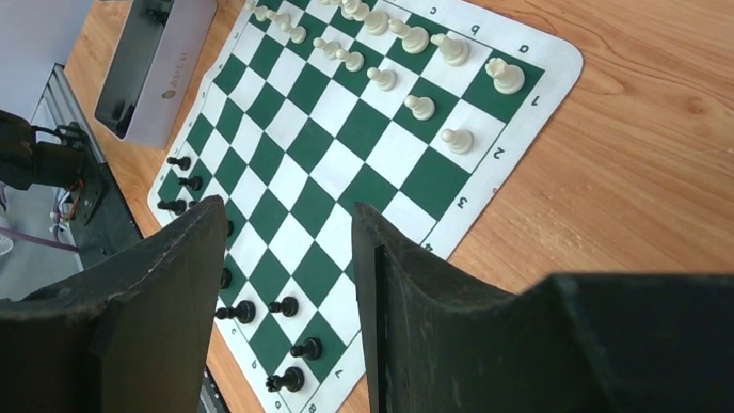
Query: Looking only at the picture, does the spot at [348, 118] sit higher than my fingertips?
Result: yes
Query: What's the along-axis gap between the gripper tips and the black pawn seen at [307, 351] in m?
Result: 0.022
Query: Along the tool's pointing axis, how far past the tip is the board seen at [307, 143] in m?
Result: 0.172
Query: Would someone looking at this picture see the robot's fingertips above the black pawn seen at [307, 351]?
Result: yes
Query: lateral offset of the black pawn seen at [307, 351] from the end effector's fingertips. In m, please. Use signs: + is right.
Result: 0.008
